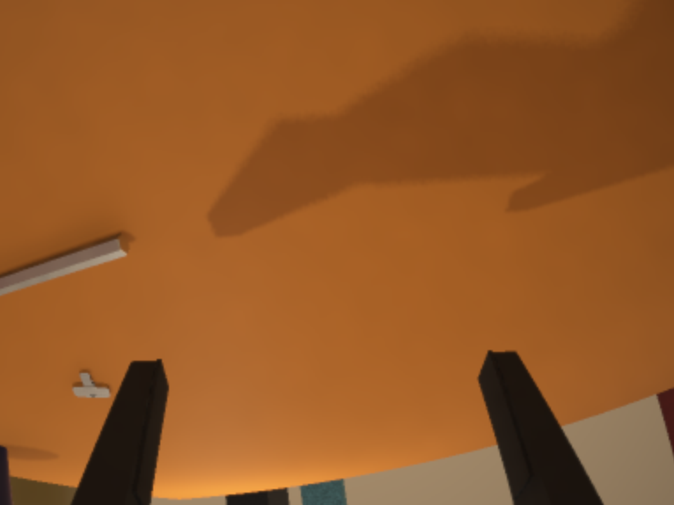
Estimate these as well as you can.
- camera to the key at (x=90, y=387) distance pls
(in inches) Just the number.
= 10.4
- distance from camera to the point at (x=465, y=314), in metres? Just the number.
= 0.252
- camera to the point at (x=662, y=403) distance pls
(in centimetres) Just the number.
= 142.2
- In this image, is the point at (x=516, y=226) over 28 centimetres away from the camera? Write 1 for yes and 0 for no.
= 0
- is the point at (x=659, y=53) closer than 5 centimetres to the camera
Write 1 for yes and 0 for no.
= 0
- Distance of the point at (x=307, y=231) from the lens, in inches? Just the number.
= 6.5
